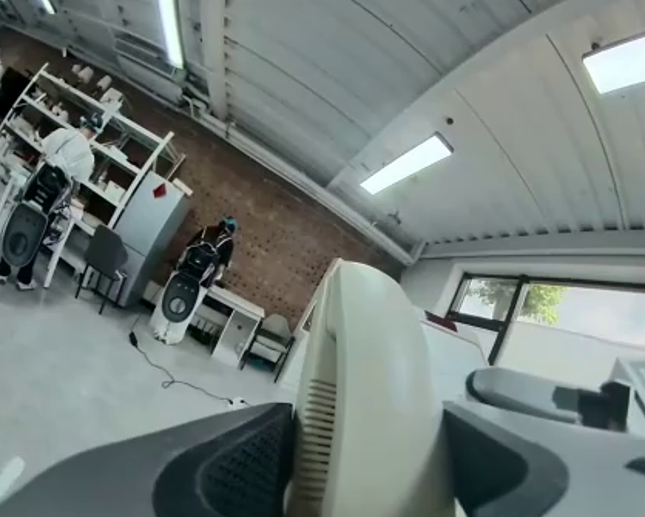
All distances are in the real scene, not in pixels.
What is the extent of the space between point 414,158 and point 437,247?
205.3 centimetres

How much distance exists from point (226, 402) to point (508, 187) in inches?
127.64

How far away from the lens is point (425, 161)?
5.560ft

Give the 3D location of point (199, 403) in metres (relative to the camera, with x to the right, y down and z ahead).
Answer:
(-1.030, 1.123, 1.578)

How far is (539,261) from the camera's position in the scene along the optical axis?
180.2 cm

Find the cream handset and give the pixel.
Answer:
[363,479]

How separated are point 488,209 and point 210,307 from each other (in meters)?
3.60

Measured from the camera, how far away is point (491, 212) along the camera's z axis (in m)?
2.10

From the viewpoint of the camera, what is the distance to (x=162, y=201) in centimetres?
244.7

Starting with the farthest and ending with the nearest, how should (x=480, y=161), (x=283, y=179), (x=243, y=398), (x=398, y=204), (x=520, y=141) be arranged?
(x=283, y=179), (x=398, y=204), (x=243, y=398), (x=480, y=161), (x=520, y=141)

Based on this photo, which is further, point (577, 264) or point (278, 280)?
point (278, 280)

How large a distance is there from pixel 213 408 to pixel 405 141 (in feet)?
9.61

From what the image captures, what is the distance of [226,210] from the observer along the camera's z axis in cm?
322.8

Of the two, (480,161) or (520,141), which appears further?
(480,161)

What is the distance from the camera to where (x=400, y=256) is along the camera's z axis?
3.68m

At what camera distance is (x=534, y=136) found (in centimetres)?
116.2

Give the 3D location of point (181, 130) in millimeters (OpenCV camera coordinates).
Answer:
(-2101, -1892, 3054)

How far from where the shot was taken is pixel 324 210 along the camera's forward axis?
365.3 cm
